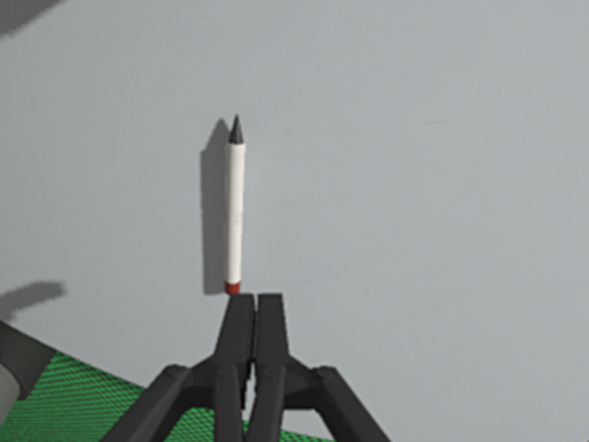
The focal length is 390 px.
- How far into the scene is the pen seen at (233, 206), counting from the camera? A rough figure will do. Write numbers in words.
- twenty-one centimetres
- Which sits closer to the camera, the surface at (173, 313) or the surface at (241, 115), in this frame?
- the surface at (241, 115)
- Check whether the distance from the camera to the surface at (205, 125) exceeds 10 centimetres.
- yes
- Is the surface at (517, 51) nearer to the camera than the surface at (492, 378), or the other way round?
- the surface at (517, 51)
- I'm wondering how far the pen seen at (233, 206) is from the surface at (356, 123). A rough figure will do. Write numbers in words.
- eight centimetres
